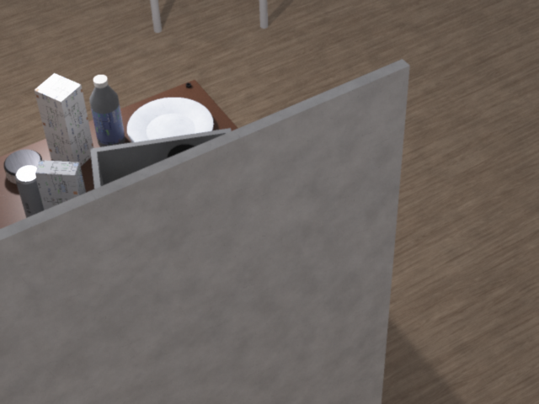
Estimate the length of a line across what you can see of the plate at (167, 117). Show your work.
Physical size ≈ 18.7 cm
Edge pixels: (128, 123), (208, 111)
Apparent size = √((208 - 128)² + (123 - 111)²) = 81 px
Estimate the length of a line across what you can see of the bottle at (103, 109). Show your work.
Physical size ≈ 6.1 cm
Edge pixels: (92, 112), (119, 107)
Apparent size = √((119 - 92)² + (112 - 107)²) = 27 px
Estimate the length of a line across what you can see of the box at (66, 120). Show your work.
Physical size ≈ 9.7 cm
Edge pixels: (43, 125), (86, 116)
Apparent size = √((86 - 43)² + (125 - 116)²) = 44 px
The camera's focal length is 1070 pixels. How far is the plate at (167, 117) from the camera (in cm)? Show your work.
Depth = focal length × physical size / apparent size = 1070 × 18.7 / 81 = 247.0 cm
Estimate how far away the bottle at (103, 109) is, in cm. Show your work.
Depth = focal length × physical size / apparent size = 1070 × 6.1 / 27 = 241.7 cm
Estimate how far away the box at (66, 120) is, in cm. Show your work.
Depth = focal length × physical size / apparent size = 1070 × 9.7 / 44 = 235.9 cm
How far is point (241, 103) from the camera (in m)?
3.524
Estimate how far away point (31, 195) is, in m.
2.193
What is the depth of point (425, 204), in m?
3.178
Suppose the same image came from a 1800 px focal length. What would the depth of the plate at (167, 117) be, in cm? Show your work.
Depth = focal length × physical size / apparent size = 1800 × 18.7 / 81 = 415.6 cm
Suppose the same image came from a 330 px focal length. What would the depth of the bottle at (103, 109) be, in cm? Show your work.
Depth = focal length × physical size / apparent size = 330 × 6.1 / 27 = 74.6 cm
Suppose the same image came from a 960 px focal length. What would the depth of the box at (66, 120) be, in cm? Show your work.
Depth = focal length × physical size / apparent size = 960 × 9.7 / 44 = 211.6 cm
